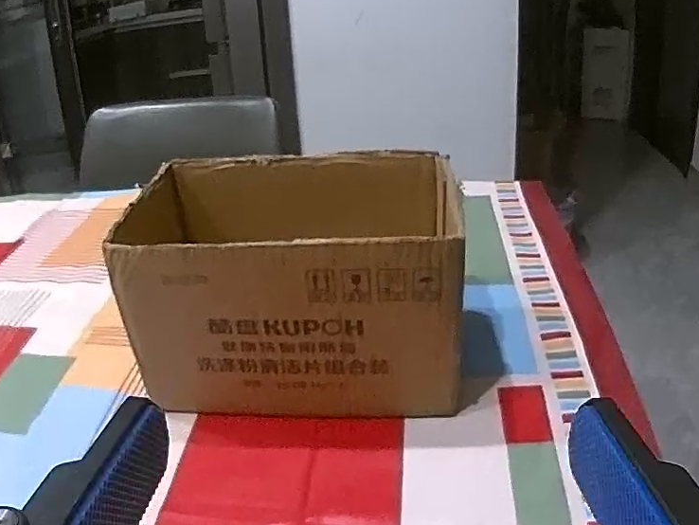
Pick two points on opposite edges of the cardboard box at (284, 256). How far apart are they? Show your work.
True size ≈ 20.6 cm
Opposite edges: (284, 157), (284, 414)
Size in the image = 414 - 157 = 257 px
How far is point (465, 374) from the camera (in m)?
0.455
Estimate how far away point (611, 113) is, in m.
3.479
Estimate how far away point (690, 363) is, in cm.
146.8
